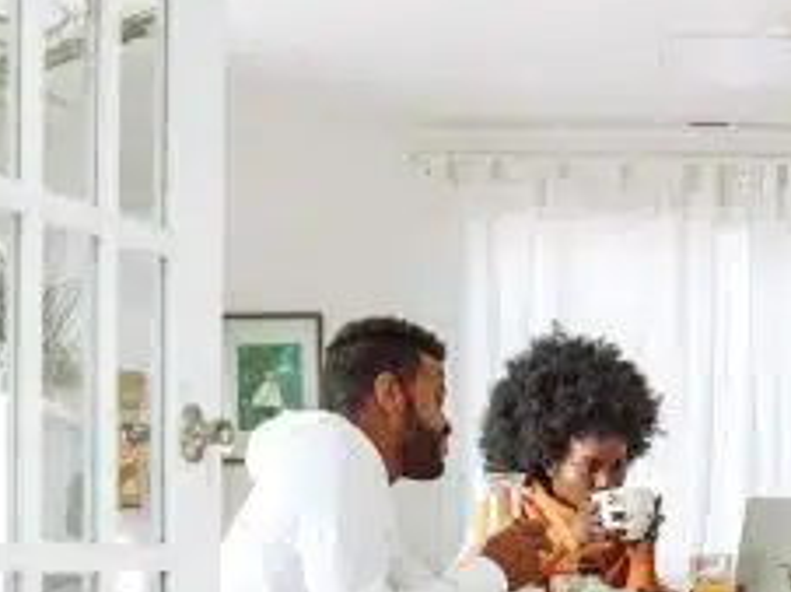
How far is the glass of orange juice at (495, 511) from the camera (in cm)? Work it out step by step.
Endpoints: (502, 473), (474, 549)
Physical span ≈ 19.3 cm
Span in pixels = √((502 − 474)² + (549 − 473)²) = 81 px
Focal length ≈ 2080 px
Distance from the camera = focal length × physical span ÷ span in pixels = 2080 × 19.3 ÷ 81 = 495.6 cm
